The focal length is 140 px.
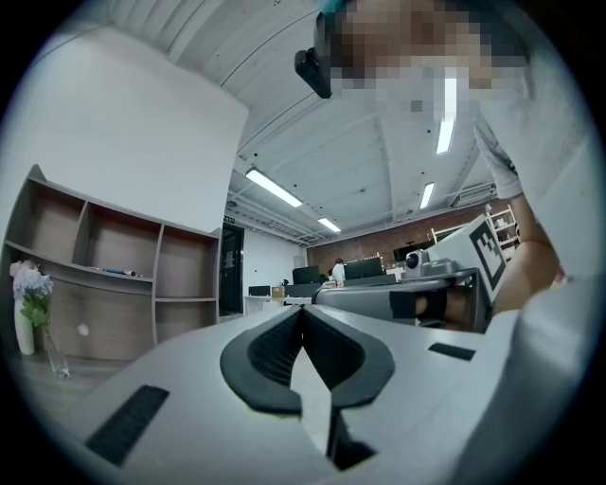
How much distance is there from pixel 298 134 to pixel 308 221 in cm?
273.6

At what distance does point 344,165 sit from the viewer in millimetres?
2289

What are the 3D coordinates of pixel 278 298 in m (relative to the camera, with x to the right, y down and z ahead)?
(-0.482, 1.202, 2.798)

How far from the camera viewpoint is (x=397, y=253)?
3927mm

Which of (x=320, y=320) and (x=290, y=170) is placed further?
(x=290, y=170)

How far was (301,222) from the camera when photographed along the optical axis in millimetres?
4287

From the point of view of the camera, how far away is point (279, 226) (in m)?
4.36

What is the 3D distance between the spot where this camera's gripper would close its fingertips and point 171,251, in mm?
724

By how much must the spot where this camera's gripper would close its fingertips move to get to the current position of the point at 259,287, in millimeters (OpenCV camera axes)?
(-1038, 1086, 3189)

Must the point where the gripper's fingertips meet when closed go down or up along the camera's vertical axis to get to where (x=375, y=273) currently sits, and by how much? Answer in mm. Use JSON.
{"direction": "down", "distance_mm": 449}

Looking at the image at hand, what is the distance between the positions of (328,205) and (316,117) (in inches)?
88.88

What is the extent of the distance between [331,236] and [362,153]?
3.09 meters

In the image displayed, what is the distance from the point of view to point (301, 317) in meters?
0.10

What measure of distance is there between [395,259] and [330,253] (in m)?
2.07

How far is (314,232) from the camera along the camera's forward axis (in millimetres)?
4598

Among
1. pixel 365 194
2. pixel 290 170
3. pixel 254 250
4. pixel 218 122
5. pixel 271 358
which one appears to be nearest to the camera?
pixel 271 358

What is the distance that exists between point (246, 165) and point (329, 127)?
1.38 metres

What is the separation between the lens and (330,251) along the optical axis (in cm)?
480.4

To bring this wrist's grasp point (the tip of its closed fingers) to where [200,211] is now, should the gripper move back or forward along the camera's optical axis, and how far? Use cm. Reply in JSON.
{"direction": "forward", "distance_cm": 57.7}

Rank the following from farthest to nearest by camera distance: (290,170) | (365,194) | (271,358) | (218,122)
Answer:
(365,194), (290,170), (218,122), (271,358)

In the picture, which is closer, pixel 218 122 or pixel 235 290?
pixel 218 122

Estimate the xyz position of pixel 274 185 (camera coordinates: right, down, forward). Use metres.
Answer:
(-0.423, -0.839, 2.043)

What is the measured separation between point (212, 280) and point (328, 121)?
2.10 metres

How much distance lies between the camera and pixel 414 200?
3.42 meters

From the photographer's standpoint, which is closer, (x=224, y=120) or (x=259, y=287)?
(x=224, y=120)

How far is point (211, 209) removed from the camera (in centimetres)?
75.2

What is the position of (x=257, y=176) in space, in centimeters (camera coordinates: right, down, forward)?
(-61.9, -88.2, 181.0)
